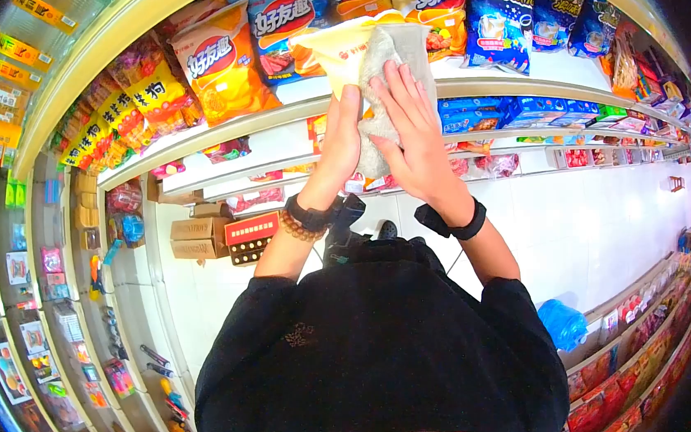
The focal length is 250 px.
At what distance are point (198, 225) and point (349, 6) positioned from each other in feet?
4.63

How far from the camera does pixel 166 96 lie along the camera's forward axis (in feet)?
1.16

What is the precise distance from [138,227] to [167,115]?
1.75 m

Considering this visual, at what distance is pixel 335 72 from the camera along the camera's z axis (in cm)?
24.4

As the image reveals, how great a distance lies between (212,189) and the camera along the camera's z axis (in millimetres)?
1119

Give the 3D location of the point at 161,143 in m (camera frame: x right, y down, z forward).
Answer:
(-0.446, -0.178, 0.481)

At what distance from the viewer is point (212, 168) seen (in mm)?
871

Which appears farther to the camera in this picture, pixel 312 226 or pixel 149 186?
pixel 149 186

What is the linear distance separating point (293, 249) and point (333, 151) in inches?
6.25

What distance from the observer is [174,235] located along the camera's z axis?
1385 millimetres

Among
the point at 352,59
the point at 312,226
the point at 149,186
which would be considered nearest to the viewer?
the point at 352,59

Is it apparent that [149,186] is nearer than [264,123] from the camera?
No

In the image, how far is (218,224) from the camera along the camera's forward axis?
140.0cm

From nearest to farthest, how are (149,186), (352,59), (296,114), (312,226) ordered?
1. (352,59)
2. (312,226)
3. (296,114)
4. (149,186)

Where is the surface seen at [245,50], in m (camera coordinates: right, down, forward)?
(-0.160, -0.272, 0.327)

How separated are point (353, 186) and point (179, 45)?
103.2cm

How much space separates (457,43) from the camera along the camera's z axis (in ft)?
1.13

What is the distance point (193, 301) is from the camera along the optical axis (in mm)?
1785

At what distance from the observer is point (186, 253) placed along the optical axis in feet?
4.53

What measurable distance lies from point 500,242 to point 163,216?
7.504ft

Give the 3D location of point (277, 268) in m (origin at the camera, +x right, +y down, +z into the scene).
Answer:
(-0.105, 0.082, 0.379)

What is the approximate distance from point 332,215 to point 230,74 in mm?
290

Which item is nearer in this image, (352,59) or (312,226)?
(352,59)
